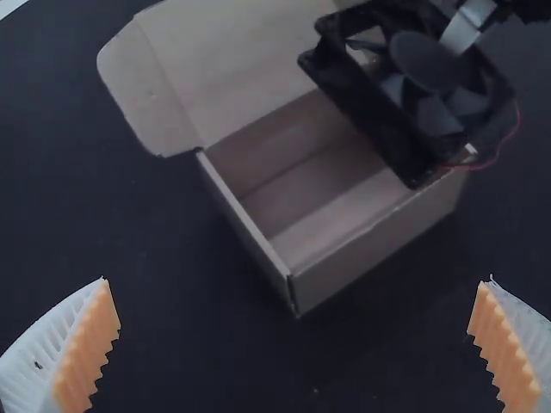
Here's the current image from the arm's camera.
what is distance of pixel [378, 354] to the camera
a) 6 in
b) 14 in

b

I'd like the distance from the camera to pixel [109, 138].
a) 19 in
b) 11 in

a

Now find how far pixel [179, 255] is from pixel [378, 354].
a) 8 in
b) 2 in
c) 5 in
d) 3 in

a

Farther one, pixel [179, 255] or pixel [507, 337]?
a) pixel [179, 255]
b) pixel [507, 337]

a

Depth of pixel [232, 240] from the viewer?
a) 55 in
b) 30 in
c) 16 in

c

